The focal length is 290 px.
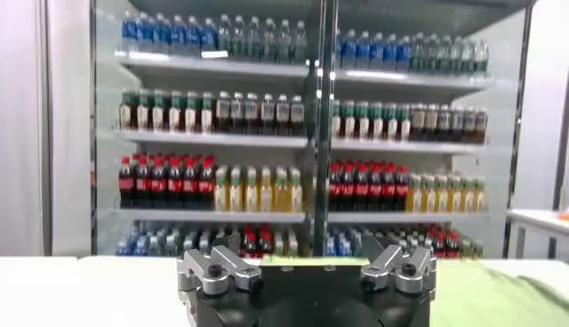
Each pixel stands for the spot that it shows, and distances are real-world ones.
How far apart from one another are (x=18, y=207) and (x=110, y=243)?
37.68 inches

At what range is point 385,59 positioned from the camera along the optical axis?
4.900 ft

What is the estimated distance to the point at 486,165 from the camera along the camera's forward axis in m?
1.547

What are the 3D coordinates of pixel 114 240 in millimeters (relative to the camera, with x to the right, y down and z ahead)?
(-831, 351, 1419)

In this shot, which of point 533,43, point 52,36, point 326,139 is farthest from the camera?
point 533,43

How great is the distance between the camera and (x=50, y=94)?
6.038 ft

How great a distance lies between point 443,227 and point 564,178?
4.364 ft

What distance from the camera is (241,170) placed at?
4.841ft

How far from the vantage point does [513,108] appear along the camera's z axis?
4.652ft

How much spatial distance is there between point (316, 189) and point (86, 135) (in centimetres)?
154.5

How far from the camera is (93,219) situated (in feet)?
4.025

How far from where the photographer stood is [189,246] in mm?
1365

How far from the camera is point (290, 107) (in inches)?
56.04

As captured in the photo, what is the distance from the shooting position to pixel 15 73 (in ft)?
5.869

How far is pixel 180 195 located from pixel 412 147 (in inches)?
45.04

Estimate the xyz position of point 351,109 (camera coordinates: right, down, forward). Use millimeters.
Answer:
(334, -291, 1461)

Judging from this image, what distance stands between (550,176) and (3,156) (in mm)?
3760

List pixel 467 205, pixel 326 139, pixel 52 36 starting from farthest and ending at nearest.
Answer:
pixel 52 36, pixel 467 205, pixel 326 139

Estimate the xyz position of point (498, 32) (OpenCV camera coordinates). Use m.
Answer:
(1.110, -0.705, 1.509)

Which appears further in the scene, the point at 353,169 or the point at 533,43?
the point at 533,43

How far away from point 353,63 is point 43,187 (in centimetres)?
201.1

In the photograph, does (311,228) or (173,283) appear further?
(311,228)

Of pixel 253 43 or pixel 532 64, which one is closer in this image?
pixel 253 43
